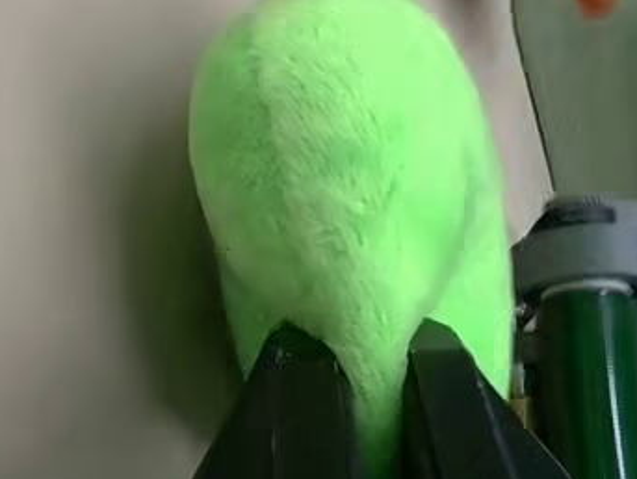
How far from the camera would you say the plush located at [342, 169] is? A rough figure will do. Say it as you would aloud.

Eight centimetres

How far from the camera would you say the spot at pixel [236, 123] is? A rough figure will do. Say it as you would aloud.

Eight centimetres

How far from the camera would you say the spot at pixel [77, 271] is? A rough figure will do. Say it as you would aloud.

Ten centimetres

